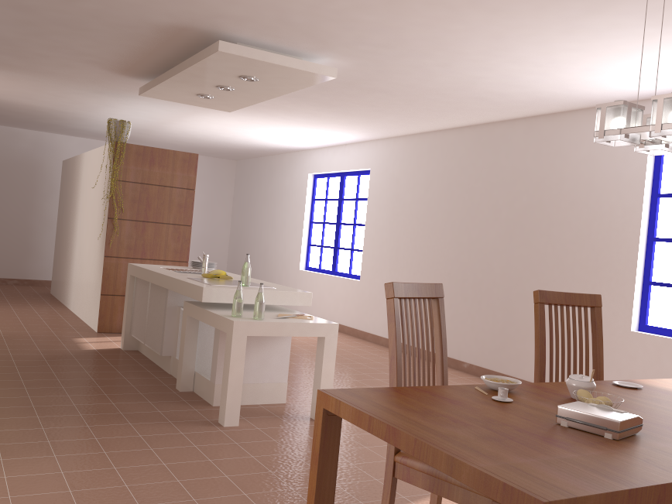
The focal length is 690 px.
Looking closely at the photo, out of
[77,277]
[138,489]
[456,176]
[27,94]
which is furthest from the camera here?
[77,277]

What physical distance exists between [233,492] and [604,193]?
392cm

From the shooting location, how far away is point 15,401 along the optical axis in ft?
14.2

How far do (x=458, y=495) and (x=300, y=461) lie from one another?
163 centimetres

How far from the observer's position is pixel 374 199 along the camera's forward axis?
28.1ft

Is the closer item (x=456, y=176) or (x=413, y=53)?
(x=413, y=53)

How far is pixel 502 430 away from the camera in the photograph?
178 cm

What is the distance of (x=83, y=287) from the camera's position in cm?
806

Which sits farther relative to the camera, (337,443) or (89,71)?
(89,71)

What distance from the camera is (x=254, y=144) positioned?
1018cm

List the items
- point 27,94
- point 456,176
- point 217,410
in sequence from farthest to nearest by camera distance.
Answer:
point 27,94 > point 456,176 > point 217,410

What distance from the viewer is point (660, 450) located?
173 cm

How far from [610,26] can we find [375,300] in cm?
509

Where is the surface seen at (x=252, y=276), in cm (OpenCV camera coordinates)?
(-143, 41, 1174)

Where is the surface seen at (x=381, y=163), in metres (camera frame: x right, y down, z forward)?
(0.56, -1.09, 8.48)

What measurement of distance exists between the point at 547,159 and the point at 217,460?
4.05 meters

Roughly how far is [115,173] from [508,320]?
423 centimetres

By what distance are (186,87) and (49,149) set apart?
636cm

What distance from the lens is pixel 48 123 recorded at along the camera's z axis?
32.9ft

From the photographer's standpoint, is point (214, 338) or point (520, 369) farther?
point (520, 369)

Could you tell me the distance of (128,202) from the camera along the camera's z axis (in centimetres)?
724

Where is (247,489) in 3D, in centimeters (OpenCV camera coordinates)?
(-41, 110, 319)

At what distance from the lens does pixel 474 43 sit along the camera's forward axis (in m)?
4.28
